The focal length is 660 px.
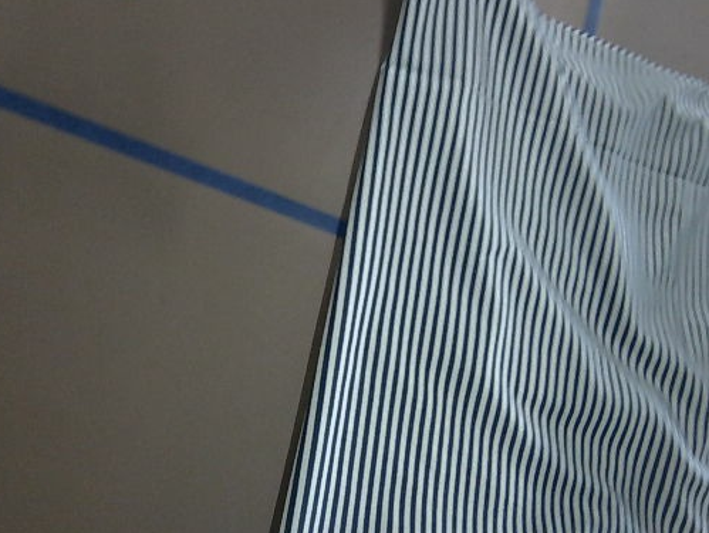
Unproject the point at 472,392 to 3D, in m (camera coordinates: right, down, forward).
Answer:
(0.064, 0.069, 0.361)

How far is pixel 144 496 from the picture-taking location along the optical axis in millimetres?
300

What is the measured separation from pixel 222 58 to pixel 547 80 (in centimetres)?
19.1

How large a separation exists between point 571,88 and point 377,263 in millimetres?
168

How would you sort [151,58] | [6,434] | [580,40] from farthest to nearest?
[580,40], [151,58], [6,434]

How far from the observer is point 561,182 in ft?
1.289

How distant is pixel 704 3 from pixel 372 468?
0.389m

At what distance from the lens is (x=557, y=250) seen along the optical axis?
0.392 metres

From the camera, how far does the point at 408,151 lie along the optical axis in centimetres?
36.2

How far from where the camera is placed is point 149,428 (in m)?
0.304

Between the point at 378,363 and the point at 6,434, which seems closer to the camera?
the point at 6,434

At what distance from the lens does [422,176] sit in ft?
1.193

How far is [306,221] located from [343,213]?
0.069ft

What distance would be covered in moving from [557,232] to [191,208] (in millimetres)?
213

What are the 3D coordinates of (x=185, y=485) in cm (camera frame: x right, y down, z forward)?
(-7.9, 10.2, 30.7)

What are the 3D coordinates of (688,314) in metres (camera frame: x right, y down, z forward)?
(0.213, 0.031, 0.423)

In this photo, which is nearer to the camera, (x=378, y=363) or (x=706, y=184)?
(x=378, y=363)

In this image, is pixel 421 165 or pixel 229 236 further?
pixel 421 165

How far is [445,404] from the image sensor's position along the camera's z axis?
35.8cm

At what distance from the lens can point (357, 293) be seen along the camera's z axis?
34.5 cm

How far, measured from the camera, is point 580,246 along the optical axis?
39.4 centimetres

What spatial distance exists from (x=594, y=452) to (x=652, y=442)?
0.037 metres

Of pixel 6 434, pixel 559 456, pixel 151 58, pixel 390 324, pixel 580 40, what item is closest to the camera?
pixel 6 434
